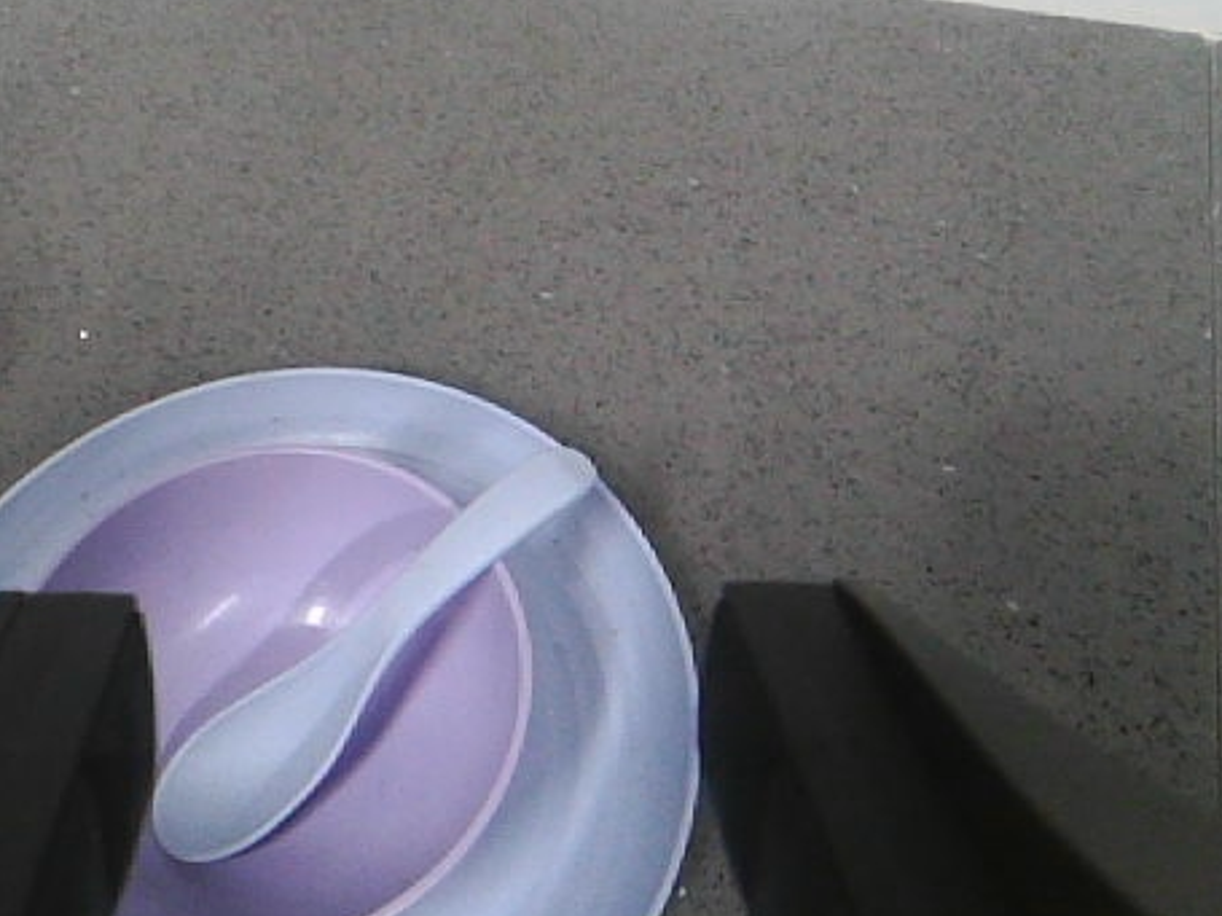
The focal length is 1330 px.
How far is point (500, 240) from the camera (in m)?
0.510
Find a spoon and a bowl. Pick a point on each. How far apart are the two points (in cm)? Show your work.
Spoon: at (267, 748), depth ≈ 36.7 cm
Bowl: at (253, 552), depth ≈ 39.1 cm
Offset across the image ≈ 5.0 cm
Depth offset = 39.1 − 36.7 = 2.4 cm
Distance = √(offset across the image² + depth offset²) = √(5.0² + 2.4²) = 5.5 cm
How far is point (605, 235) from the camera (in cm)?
50.8
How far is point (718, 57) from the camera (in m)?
0.573
